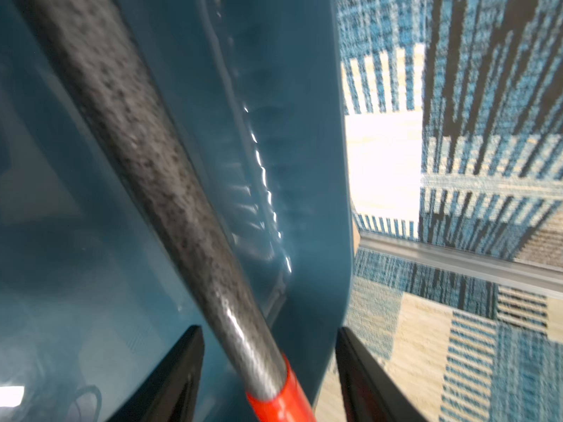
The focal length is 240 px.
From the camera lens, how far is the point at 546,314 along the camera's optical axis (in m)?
0.41

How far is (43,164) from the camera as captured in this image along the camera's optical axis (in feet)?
0.29

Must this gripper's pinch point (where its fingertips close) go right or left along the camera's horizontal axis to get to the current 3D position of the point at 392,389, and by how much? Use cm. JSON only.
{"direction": "right", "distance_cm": 3.5}

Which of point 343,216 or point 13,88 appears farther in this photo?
point 343,216

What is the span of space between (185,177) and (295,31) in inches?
4.32

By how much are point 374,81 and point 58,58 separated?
0.843 ft

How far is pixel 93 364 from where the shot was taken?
4.68 inches

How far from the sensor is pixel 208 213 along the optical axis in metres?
0.08

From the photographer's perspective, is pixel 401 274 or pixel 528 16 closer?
pixel 528 16

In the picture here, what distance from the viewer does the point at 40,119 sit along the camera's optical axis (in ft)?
0.28

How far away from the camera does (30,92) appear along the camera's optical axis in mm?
82

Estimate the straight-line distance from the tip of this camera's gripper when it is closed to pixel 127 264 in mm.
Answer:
86

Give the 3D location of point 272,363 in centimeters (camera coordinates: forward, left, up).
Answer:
(10.6, 0.5, -6.3)

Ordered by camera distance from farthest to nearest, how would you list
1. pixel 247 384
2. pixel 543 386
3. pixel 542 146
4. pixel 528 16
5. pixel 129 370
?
pixel 543 386 > pixel 542 146 > pixel 528 16 > pixel 129 370 > pixel 247 384

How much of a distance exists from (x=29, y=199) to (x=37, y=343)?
0.06 meters

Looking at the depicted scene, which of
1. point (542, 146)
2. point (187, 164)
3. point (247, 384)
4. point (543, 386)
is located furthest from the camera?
point (543, 386)

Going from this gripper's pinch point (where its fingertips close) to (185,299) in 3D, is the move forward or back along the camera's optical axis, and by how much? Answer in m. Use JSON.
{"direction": "forward", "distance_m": 0.062}

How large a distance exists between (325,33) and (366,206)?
0.38 metres

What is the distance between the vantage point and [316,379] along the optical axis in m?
0.20

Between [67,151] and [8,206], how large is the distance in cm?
2.7

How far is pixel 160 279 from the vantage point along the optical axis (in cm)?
14.1

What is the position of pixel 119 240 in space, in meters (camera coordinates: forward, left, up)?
(0.118, 0.083, -0.014)

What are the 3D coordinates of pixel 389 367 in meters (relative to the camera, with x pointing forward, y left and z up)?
(0.472, -0.207, -0.283)

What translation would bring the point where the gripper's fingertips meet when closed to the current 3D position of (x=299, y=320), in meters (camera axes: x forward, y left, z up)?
(0.137, -0.020, -0.052)

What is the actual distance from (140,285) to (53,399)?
5.6 centimetres

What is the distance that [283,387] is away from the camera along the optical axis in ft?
0.37

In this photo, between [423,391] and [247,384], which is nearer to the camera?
[247,384]
